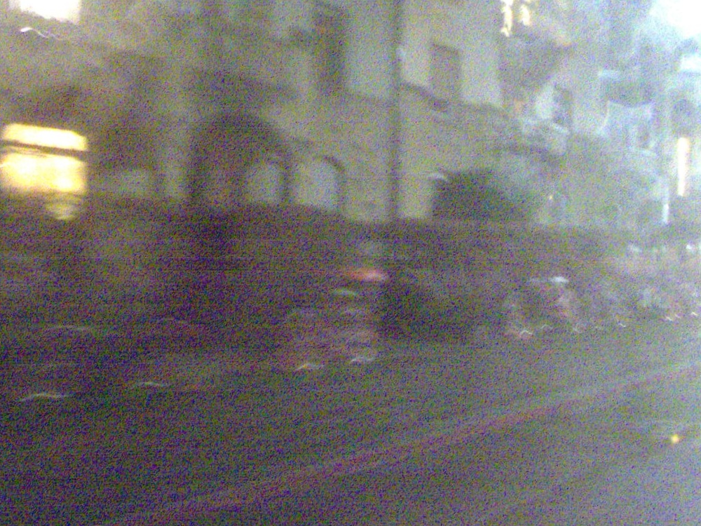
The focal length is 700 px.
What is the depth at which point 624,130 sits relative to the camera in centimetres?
2948

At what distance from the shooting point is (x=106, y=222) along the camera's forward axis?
6768 mm

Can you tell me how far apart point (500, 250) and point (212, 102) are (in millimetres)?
5503

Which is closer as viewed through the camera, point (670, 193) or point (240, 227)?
point (240, 227)

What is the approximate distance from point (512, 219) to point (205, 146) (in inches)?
242

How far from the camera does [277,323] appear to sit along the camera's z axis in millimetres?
9119

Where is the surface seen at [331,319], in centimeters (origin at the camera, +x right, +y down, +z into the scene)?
(-27, 69, 900)

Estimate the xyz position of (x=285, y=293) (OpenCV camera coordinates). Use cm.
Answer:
(-93, 42, 974)

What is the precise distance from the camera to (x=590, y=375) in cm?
899

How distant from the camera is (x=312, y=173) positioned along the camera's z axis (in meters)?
14.1

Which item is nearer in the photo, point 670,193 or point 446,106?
point 446,106

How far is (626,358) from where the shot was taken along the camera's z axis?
10473mm

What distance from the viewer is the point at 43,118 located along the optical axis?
11.6 m

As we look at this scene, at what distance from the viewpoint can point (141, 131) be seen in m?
12.8

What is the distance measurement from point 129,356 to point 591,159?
81.0 ft

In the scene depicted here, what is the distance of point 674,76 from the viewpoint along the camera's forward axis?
109 ft

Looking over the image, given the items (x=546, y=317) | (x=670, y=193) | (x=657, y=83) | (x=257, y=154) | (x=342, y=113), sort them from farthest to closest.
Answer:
(x=670, y=193) → (x=657, y=83) → (x=342, y=113) → (x=257, y=154) → (x=546, y=317)

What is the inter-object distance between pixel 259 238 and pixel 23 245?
2842 millimetres

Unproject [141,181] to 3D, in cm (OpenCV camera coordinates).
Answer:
(-397, -148, 1279)

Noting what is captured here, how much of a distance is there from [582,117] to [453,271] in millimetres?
18128

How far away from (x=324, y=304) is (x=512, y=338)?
432 cm

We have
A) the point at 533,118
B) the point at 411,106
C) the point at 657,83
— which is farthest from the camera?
the point at 657,83

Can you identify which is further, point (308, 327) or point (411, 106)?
point (411, 106)
